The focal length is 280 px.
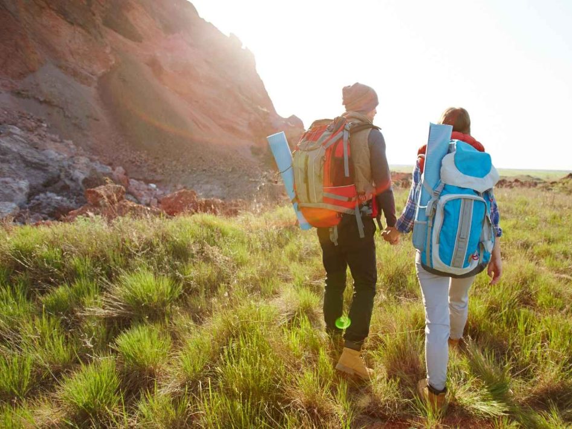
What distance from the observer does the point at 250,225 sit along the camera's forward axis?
18.8 feet

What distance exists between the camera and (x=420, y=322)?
7.88 ft

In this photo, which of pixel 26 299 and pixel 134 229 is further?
pixel 134 229

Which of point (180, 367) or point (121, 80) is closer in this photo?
point (180, 367)

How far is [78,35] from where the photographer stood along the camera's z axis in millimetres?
18165

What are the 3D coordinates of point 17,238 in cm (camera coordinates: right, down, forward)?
(-350, 32, 411)

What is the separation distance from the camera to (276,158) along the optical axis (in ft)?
7.41

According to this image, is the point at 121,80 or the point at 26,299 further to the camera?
the point at 121,80

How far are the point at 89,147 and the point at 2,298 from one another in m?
14.4

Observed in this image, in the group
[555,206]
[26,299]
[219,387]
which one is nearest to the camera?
[219,387]

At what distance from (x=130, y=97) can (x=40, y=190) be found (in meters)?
11.3

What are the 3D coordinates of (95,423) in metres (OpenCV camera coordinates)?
(-1.12, 1.25, 1.81)

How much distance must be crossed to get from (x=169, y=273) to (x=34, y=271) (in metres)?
1.53

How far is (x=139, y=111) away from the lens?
62.3 feet

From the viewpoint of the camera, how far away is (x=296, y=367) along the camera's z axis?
2041 millimetres

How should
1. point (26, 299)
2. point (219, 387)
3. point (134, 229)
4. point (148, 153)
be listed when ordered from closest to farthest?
point (219, 387)
point (26, 299)
point (134, 229)
point (148, 153)

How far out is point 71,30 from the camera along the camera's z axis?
58.9 feet

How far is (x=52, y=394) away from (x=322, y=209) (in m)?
2.17

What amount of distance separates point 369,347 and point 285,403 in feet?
2.92

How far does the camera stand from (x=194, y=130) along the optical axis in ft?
70.0

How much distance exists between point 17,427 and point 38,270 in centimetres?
243

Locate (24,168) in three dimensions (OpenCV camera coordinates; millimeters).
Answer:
(-8555, -1512, 10265)

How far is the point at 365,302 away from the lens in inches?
80.0
